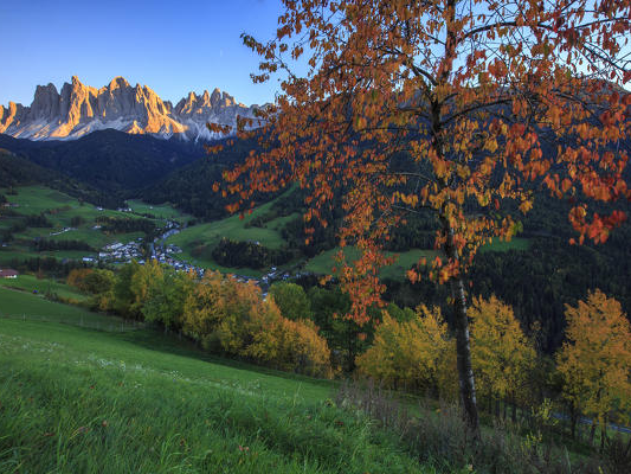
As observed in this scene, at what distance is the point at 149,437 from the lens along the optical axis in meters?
2.86

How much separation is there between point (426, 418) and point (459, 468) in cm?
110

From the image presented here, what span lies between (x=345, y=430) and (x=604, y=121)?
18.2ft

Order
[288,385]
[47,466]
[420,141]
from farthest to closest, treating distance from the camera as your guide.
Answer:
[288,385]
[420,141]
[47,466]

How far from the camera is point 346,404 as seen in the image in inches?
236

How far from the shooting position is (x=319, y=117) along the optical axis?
7410 mm

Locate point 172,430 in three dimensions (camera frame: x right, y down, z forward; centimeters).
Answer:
(-132, 178, 297)

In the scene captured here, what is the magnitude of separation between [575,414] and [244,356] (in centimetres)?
3864

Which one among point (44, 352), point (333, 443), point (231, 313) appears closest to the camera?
point (333, 443)

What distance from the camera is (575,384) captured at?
30247 millimetres

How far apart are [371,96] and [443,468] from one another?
5.57m

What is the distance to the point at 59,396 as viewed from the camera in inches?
136

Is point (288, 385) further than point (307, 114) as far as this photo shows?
Yes

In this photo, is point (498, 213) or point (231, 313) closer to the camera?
point (498, 213)

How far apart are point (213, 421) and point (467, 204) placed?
6196 mm

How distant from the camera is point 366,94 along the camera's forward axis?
15.4ft

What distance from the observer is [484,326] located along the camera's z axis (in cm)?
3302

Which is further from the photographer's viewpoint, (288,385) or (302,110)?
(288,385)

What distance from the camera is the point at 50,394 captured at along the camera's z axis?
11.7 ft

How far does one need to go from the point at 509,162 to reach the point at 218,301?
47.8m

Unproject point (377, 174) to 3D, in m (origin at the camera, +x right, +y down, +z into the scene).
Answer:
(1.54, -1.56, 8.16)

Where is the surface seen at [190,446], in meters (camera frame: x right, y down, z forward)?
(-1.14, 1.90, 2.94)

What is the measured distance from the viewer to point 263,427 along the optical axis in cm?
417
